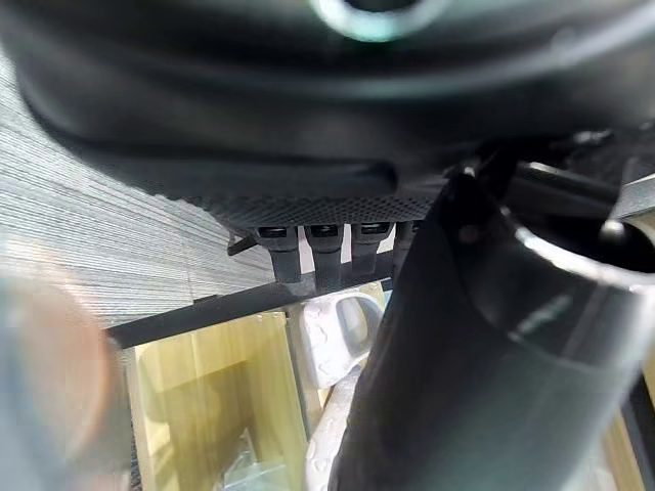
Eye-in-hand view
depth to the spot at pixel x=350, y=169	6 centimetres
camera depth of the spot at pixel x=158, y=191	7 centimetres
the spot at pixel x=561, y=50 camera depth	4 centimetres
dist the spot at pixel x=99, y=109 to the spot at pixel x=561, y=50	7 centimetres
